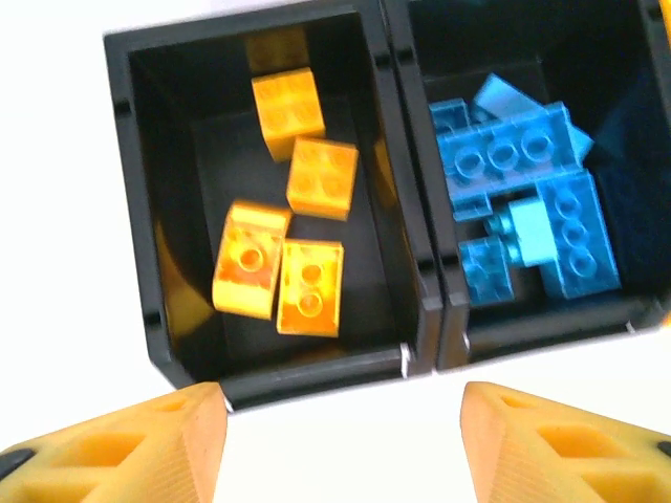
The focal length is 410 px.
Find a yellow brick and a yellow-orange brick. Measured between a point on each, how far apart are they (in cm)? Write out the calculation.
Yellow brick: pixel (287, 99), depth ≈ 21.3 cm
Yellow-orange brick: pixel (320, 188), depth ≈ 21.0 cm
Gap in the image plane ≈ 5.0 cm
Depth gap = 21.3 - 21.0 = 0.3 cm
Straight-line distance = sqrt(gap in the image plane^2 + depth gap^2) = sqrt(5.0^2 + 0.3^2) = 5.0 cm
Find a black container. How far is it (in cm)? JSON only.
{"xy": [194, 152], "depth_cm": 24.7}
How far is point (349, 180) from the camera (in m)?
0.210
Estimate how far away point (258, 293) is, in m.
0.220
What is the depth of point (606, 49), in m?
0.200
